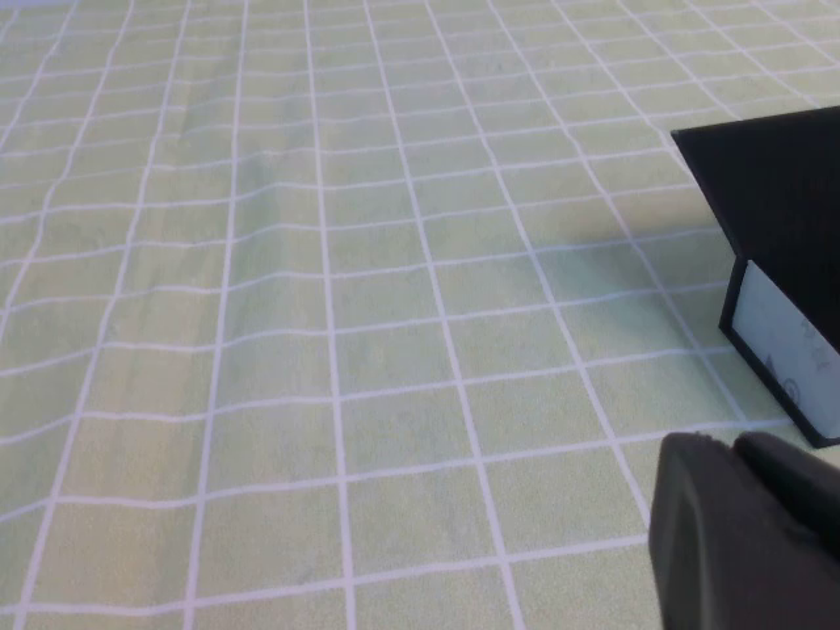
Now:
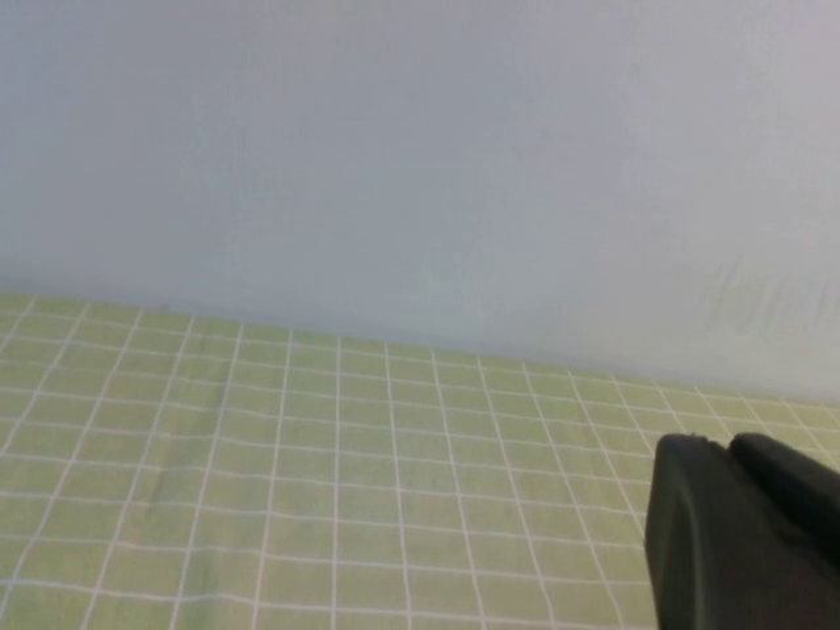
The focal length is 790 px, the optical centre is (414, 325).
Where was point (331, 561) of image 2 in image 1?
[395, 143]
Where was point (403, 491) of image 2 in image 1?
[464, 80]
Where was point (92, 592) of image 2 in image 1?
[134, 207]
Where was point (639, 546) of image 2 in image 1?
[756, 72]
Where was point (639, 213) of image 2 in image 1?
out of view
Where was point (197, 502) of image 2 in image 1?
[233, 124]
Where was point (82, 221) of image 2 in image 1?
out of view
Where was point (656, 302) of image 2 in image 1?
out of view
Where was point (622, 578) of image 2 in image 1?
[742, 98]
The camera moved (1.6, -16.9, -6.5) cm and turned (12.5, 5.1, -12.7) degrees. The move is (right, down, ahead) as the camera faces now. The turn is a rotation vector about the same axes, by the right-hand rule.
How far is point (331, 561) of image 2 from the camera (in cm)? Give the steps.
Same point in image 1: (395, 143)
Lens distortion: small
With the camera's turn undone = (395, 143) rotated by (-12.5, -5.1, 12.7) degrees = (347, 309)
Parallax in y = 309 − 561 = -252 px
Pixels from centre = 309 − 325 = -16 px
Depth = (focal length × move down − pixels from centre × move ahead) / parallax = (790 × (-16.9) − (-16) × (-6.5)) / (-252) = (-13351 − 104) / (-252) = -13455 / (-252) = 53.4 cm
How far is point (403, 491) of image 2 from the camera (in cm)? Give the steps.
Same point in image 1: (464, 80)
Lens distortion: small
With the camera's turn undone = (464, 80) rotated by (-12.5, -5.1, 12.7) degrees = (425, 267)
Parallax in y = 267 − 491 = -224 px
Pixels from centre = 267 − 325 = -58 px
Depth = (focal length × move down − pixels from centre × move ahead) / parallax = (790 × (-16.9) − (-58) × (-6.5)) / (-224) = (-13351 − 377) / (-224) = -13728 / (-224) = 61.3 cm
